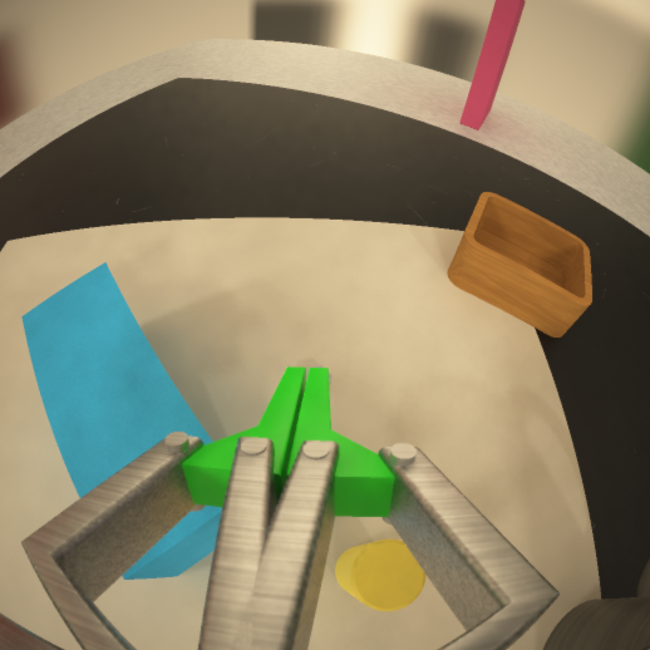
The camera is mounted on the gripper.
### What is the projected distance from the fingertips to the tray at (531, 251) along the approach direction?
~18 cm.

### In the direction the gripper is pointing, how far off is the spot at (502, 239)?
~19 cm.

### Looking at the image, how far left or right of the fingertips is the block?
7 cm to the left.

### Is the gripper going to be short of the spot at (373, 295) even after moving 6 cm in the direction it points? Return a boolean.
True

### Sideways move to line up with the spot at (502, 239), please.
13 cm to the right.

### Operator check: the cylinder left or right of TCP?
Right.

### Is 80 cm more than the distance from the fingertips to the spot at (103, 141)? Return a boolean.
True

